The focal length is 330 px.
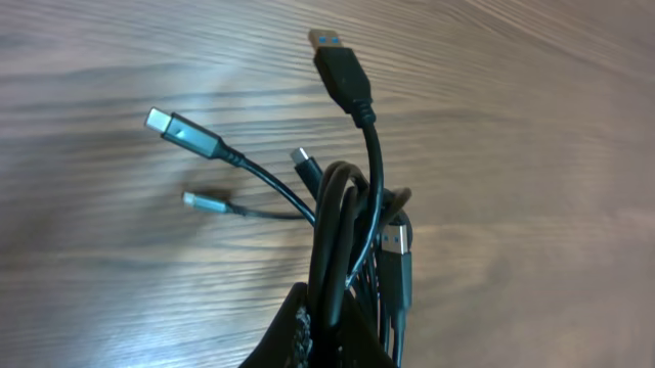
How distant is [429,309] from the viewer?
345 millimetres

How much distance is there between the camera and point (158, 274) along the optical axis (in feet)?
0.724

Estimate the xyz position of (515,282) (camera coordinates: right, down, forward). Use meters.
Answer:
(0.231, 0.122, 0.409)

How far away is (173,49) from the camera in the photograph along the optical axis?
0.684 feet

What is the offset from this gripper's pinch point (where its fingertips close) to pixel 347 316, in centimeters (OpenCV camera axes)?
(0.5, -0.4, -2.1)

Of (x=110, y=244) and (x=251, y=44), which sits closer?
(x=110, y=244)

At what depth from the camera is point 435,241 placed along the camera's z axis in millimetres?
336

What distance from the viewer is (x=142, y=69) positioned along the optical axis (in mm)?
202

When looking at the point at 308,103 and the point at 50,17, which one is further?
the point at 308,103

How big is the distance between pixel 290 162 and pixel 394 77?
0.120 meters

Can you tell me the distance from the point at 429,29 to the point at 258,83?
0.169 meters

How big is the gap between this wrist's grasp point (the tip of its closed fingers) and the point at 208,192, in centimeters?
15.9

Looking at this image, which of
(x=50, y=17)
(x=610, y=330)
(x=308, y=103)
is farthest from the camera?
(x=610, y=330)

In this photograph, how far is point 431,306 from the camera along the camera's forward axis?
13.58 inches

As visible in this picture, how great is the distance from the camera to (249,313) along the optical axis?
0.832ft

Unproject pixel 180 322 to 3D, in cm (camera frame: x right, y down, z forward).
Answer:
(-10.4, 9.7, 23.1)

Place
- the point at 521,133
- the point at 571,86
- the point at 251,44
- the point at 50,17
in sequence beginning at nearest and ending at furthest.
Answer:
the point at 50,17
the point at 251,44
the point at 521,133
the point at 571,86

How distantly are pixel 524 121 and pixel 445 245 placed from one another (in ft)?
0.571

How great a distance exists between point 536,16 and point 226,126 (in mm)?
361

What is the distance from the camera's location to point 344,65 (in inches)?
5.30

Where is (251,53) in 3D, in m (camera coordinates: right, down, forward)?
(-0.054, -0.091, 0.231)

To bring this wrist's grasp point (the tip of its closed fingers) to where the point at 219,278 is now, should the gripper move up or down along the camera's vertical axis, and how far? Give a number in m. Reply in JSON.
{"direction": "down", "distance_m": 0.034}

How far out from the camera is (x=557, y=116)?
15.95 inches

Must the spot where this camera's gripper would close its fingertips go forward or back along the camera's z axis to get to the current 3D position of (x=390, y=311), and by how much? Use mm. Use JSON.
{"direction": "forward", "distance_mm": 61}

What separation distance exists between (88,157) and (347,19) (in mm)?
205

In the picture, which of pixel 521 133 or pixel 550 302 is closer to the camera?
pixel 521 133

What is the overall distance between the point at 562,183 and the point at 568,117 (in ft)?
0.279
